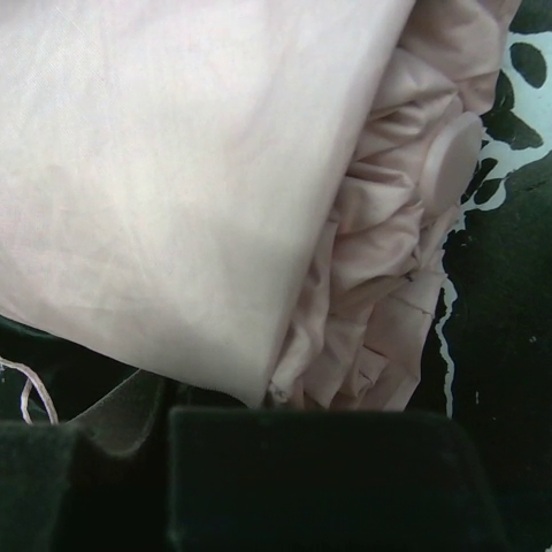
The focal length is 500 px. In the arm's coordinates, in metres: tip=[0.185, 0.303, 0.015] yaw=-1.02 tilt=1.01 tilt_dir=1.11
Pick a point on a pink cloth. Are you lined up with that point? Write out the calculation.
Pink cloth: at (110, 146)
Spot straight below the gripper: (204, 335)
Error right in the image ≈ 0.042 m (measured in the arm's xy plane; from this camera angle, the point appears left of the landing spot)
Error up in the image ≈ 0.043 m
Image right, in the arm's axes = (cos(yaw), sin(yaw)) = (cos(-1.02), sin(-1.02)) = (0.523, -0.852)
Image up, in the arm's axes = (-sin(yaw), cos(yaw)) = (0.852, 0.523)
Move = error right · image right + error up · image up = 0.042 · (0.523, -0.852) + 0.043 · (0.852, 0.523) = (0.059, -0.013) m
New position = tip + move = (0.185, 0.303) + (0.059, -0.013) = (0.244, 0.290) m
Length of the move = √(0.059² + (-0.013)²) = 0.060 m
Lined up (within 0.02 m)? 0.060 ≥ 0.02, so no
